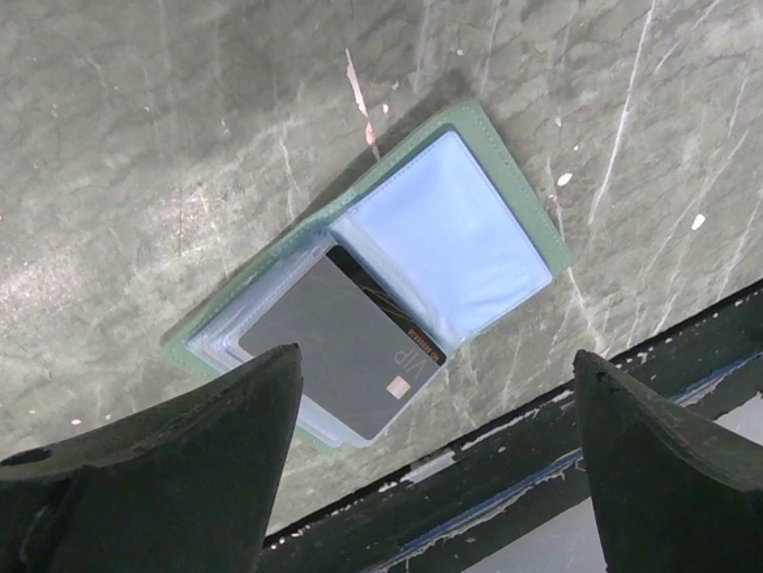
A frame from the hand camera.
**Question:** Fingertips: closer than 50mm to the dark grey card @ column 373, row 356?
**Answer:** No

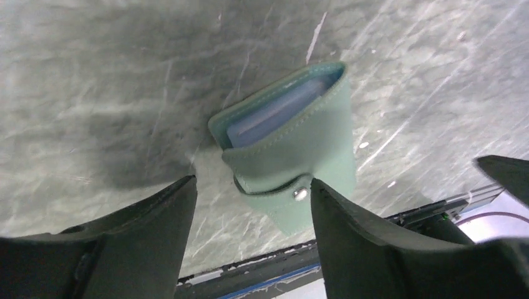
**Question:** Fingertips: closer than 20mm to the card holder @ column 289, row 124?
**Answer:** No

